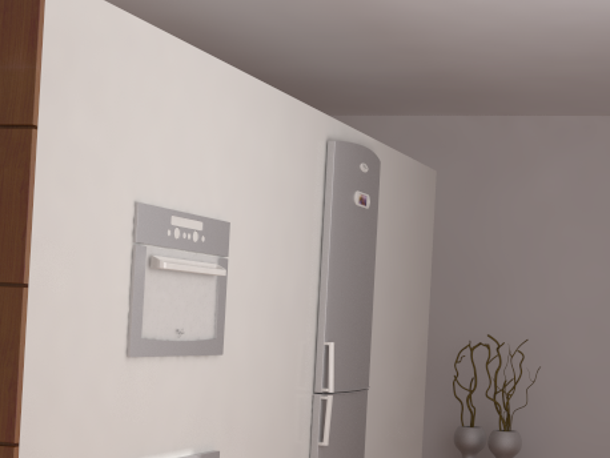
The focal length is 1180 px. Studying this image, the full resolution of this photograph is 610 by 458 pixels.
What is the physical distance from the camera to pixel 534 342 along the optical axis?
7240mm

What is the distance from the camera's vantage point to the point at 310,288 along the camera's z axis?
4.83 m

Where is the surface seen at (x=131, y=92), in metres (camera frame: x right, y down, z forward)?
(-0.50, -0.39, 3.51)

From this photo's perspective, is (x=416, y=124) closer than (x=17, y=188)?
No

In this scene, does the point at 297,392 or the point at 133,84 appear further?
the point at 297,392

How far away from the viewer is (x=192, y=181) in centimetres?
387

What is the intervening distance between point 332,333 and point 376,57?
1.77 meters

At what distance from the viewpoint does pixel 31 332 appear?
3.08 m

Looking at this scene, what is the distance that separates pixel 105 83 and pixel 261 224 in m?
1.13

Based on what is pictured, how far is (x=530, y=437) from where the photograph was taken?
23.6 feet

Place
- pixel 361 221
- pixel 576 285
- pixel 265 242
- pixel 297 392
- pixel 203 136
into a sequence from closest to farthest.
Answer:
1. pixel 203 136
2. pixel 265 242
3. pixel 297 392
4. pixel 361 221
5. pixel 576 285

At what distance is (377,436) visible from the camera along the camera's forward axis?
5.67 meters

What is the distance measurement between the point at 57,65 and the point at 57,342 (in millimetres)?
721

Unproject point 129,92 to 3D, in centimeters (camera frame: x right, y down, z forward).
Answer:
(-50, -39, 351)

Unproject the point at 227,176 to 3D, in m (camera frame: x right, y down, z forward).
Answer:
(-0.26, -0.18, 4.10)

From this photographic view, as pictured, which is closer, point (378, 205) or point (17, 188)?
point (17, 188)

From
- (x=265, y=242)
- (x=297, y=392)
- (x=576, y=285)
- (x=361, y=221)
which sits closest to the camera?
(x=265, y=242)

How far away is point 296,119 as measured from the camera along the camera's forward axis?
4.65 metres

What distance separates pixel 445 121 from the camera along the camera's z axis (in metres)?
7.59

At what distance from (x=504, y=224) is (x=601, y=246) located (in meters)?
0.63

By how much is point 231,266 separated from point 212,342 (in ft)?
0.96

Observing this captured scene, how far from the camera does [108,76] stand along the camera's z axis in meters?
3.40

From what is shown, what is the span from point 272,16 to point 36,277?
8.58 feet
